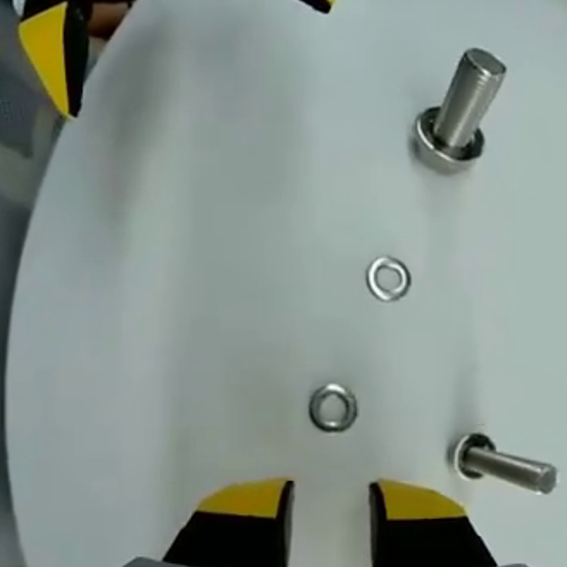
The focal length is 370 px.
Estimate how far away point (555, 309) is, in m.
0.154
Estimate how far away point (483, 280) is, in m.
0.156
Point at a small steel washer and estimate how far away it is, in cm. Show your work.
Location: (331, 392)
Edges: (311, 398), (354, 419)
Apparent span = √((354 − 311)² + (419 − 398)²) = 48 px
Real span ≈ 2.0 cm
Distance = focal length × real span ÷ apparent span = 370 × 2.0 ÷ 48 = 15.4 cm
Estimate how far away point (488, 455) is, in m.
0.122
